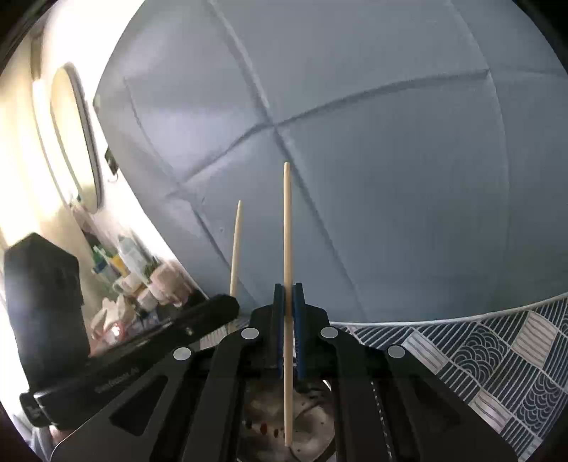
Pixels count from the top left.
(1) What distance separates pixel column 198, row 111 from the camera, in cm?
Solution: 20.8 centimetres
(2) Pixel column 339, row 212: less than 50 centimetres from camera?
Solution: yes
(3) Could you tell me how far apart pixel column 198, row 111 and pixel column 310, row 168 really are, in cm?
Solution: 14.6 centimetres
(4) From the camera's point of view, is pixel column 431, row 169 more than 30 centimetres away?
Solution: no
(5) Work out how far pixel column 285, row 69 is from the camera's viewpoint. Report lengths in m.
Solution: 0.148 metres
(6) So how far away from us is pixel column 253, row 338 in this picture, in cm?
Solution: 7.6 centimetres
